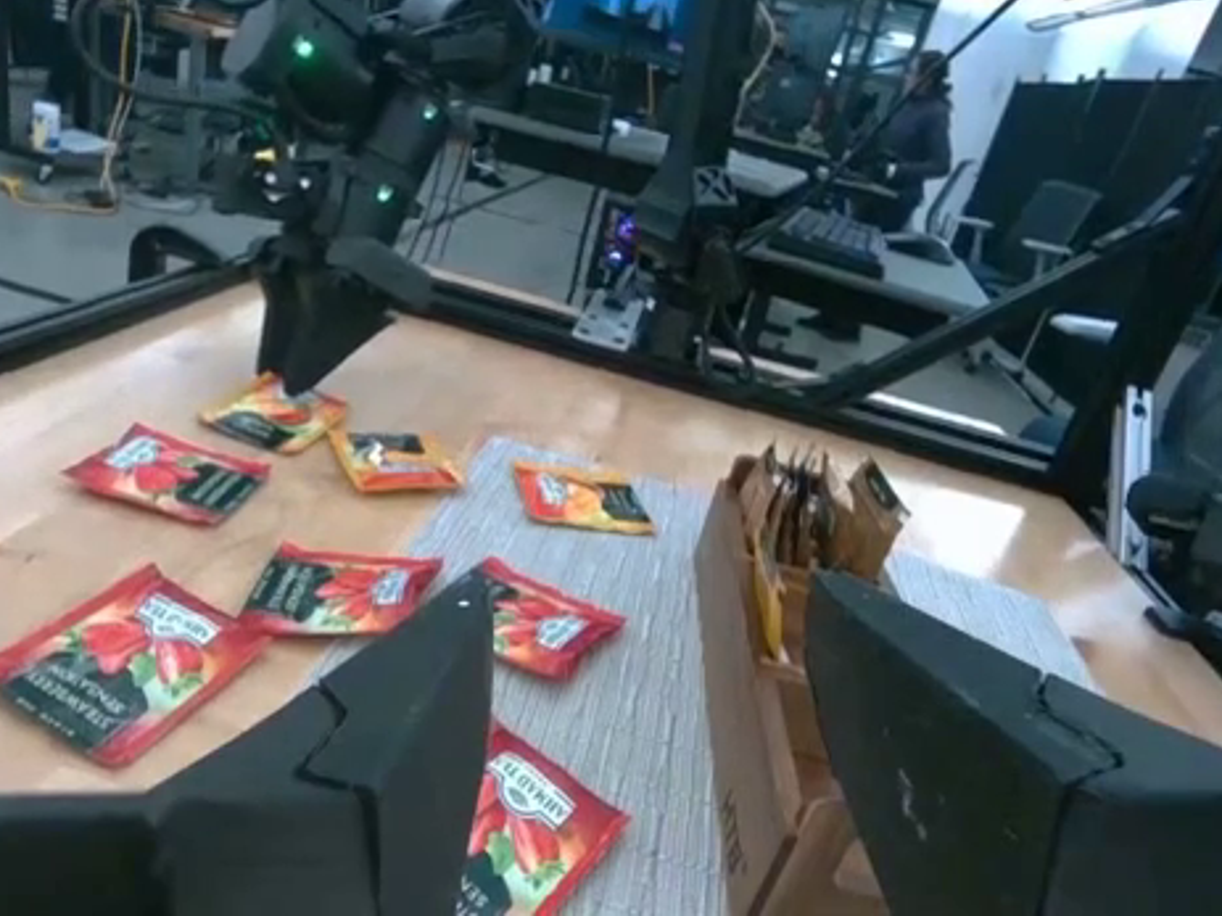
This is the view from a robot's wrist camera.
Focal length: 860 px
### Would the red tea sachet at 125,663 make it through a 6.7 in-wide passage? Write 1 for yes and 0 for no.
1

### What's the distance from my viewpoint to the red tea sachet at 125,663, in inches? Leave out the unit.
11.4

